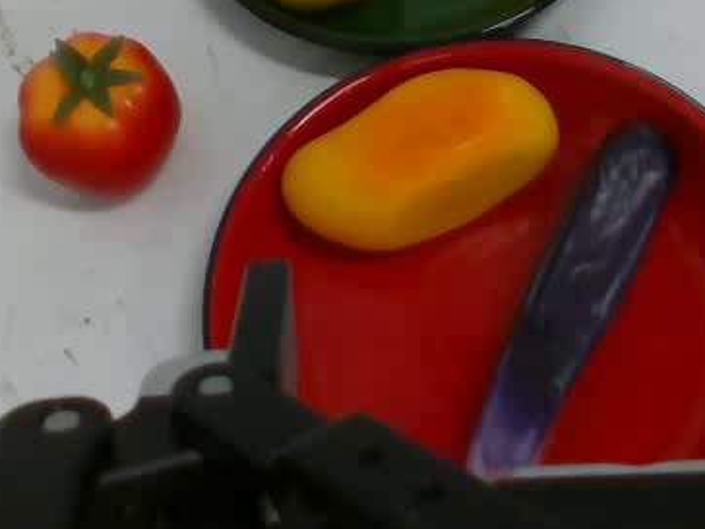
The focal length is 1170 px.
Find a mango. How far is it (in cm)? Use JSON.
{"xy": [429, 157], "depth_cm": 48.9}
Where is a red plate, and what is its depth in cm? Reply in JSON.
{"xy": [696, 373], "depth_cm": 48.1}
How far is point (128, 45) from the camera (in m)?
0.525
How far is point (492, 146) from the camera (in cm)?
49.0
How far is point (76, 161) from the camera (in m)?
0.511
